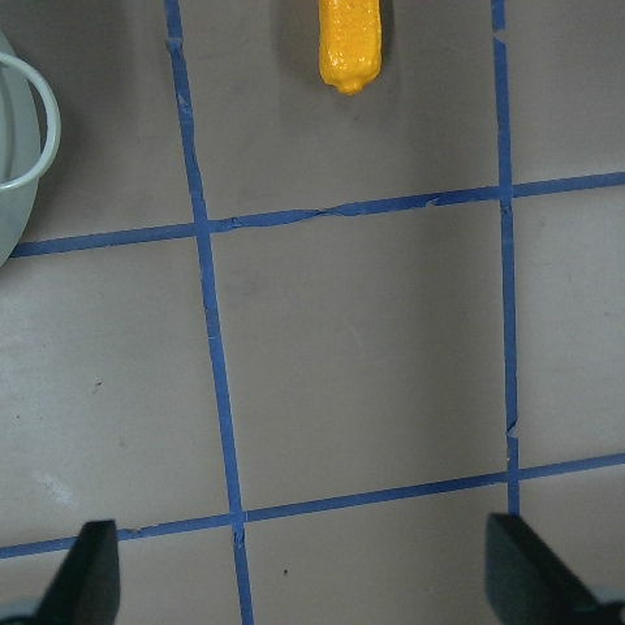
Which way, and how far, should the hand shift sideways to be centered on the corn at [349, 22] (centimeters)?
right by 5.1 cm
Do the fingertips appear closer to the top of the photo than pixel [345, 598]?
yes
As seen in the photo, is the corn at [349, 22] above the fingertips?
yes
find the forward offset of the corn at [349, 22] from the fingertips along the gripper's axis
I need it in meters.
around 0.259 m
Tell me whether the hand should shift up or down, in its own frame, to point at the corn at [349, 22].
up
